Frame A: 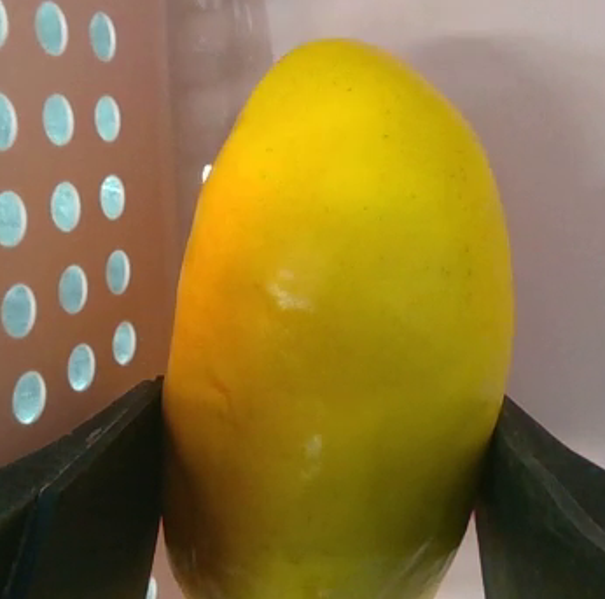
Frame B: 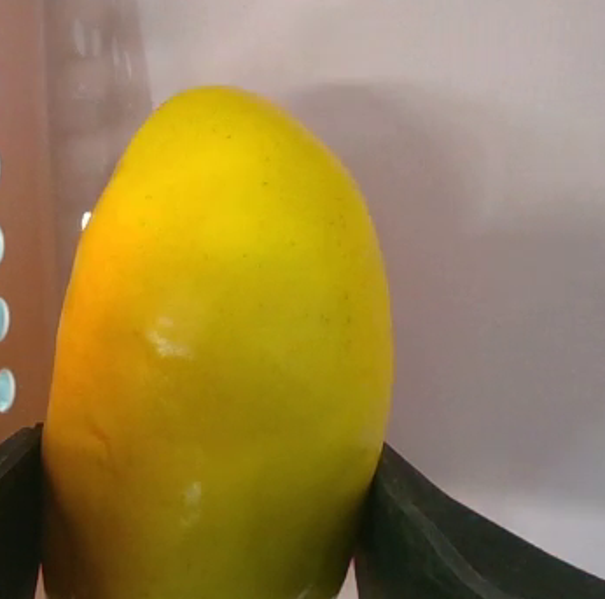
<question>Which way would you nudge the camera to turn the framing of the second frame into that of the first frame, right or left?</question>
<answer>left</answer>
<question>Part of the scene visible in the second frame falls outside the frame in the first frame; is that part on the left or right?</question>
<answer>right</answer>
